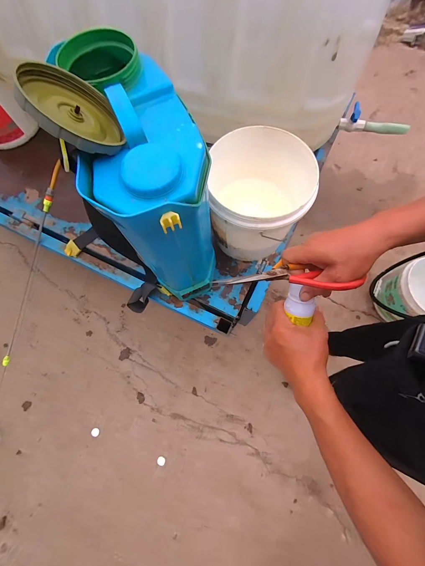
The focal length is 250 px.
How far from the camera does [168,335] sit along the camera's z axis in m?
1.279

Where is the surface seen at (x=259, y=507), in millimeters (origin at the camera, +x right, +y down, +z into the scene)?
(202, 953, 1050)

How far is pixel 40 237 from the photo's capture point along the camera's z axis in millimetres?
849

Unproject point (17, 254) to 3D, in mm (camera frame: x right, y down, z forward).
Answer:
(-1173, -170, 1490)

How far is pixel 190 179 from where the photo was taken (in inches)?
13.62

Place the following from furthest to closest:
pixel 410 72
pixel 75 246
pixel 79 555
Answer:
pixel 410 72 > pixel 79 555 > pixel 75 246

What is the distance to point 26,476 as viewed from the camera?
1118mm

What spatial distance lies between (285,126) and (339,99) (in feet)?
0.419

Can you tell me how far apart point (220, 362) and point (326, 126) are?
1.023 m

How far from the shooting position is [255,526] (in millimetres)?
1041

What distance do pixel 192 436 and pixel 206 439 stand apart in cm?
6.9

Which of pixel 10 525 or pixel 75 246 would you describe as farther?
pixel 10 525

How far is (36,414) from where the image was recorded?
1.178 meters

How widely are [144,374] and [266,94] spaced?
3.922 ft

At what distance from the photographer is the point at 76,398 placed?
1.205 m

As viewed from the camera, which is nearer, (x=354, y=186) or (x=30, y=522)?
(x=30, y=522)

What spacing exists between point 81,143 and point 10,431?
143.8 cm

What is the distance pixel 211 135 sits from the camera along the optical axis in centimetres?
71.6

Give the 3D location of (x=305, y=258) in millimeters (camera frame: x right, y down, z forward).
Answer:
(123, -33, 329)

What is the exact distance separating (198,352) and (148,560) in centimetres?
85.1

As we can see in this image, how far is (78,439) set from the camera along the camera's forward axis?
3.778 ft

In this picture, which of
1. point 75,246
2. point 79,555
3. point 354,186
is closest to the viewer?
point 75,246

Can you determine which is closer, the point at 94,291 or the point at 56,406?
the point at 56,406
